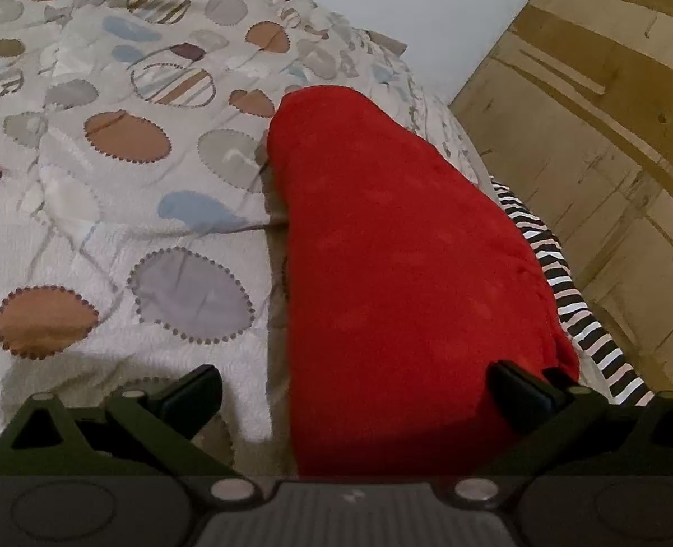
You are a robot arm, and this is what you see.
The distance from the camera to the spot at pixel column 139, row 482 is 0.057 m.
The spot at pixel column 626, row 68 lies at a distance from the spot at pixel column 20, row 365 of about 1.290 m.
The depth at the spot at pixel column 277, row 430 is 0.175 m.
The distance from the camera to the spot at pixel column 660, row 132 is 0.720 m.
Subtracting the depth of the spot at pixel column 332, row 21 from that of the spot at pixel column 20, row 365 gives -0.513 m.
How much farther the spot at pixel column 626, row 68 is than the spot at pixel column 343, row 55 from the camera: 0.253 m.
